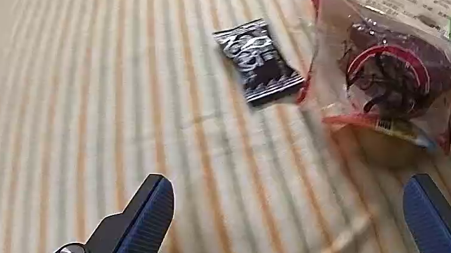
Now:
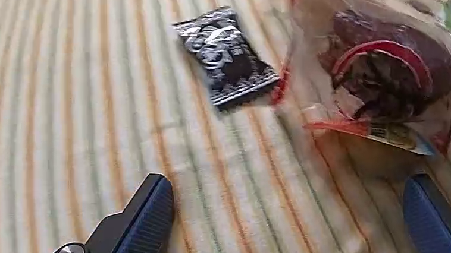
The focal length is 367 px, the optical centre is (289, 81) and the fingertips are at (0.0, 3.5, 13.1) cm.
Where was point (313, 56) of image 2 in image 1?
[333, 61]
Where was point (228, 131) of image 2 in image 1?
[258, 123]
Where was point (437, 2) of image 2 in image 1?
[443, 17]
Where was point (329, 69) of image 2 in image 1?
[345, 70]
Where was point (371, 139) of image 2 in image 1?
[379, 131]
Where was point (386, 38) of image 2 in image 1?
[392, 44]
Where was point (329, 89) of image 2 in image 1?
[344, 88]
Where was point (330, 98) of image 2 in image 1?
[345, 95]
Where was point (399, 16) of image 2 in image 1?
[407, 28]
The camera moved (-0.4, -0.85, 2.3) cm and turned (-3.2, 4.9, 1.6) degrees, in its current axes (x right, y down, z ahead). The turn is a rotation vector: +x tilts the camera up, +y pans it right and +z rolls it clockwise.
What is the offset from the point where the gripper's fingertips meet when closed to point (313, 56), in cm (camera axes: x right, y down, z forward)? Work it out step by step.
Match in image 1: (333, 61)
Lens distortion: small
With the camera's turn undone = (333, 61) rotated by (3.2, -4.9, -1.6) degrees = (301, 40)
Disparity in y = 40 - 56 = -16 px
Pixels from centre = 40 - 81 = -41 px
Depth = (focal length * move down - pixels from centre * move ahead) / disparity = (367 * (-0.85) - (-41) * 2.3) / (-16) = (-311.95 - (-94.3)) / (-16) = -217.65 / (-16) = 13.6 cm
Right of the camera = (x - centre x) * depth / focal length = (313 - 289) * 13.6 / 367 = 0.9 cm
Down from the camera = (y - centre y) * depth / focal length = (56 - 81) * 13.6 / 367 = -0.9 cm
From the fingertips = (right, down, depth) - fingertips = (0.9, -0.9, 13.6) - (0.0, 3.5, 13.1) = (0.9, -4.4, 0.5) cm
Would closing now pinch that exact spot? no
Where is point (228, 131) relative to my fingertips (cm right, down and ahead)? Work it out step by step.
Match in image 1: (258, 123)
Lens distortion: small
With the camera's turn undone = (258, 123) rotated by (3.2, -4.9, -1.6) degrees = (227, 104)
Disparity in y = 104 - 131 = -27 px
Pixels from centre = 104 - 81 = 23 px
Depth = (focal length * move down - pixels from centre * move ahead) / disparity = (367 * (-0.85) - 23 * 2.3) / (-27) = (-311.95 - 52.9) / (-27) = -364.85 / (-27) = 13.5 cm
Right of the camera = (x - centre x) * depth / focal length = (228 - 289) * 13.5 / 367 = -2.2 cm
Down from the camera = (y - centre y) * depth / focal length = (131 - 81) * 13.5 / 367 = 1.8 cm
From the fingertips = (right, down, depth) - fingertips = (-2.2, 1.8, 13.5) - (0.0, 3.5, 13.1) = (-2.2, -1.7, 0.4) cm
Would closing now pinch that exact spot? maybe
